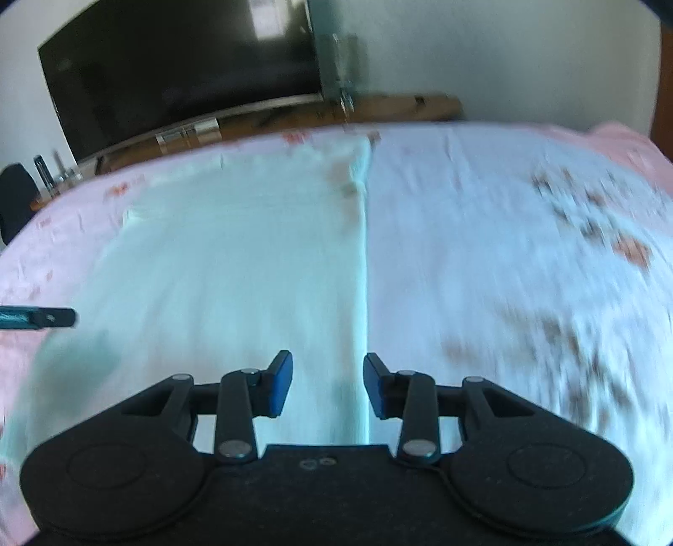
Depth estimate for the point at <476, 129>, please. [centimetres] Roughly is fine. 53 cm.
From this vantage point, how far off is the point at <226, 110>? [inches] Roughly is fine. 38 in.
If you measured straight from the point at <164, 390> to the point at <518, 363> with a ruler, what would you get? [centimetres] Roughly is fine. 23 cm.
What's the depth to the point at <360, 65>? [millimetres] 1024 mm.
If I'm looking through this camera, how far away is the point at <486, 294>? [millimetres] 248 mm.
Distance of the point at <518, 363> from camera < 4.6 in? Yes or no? No.
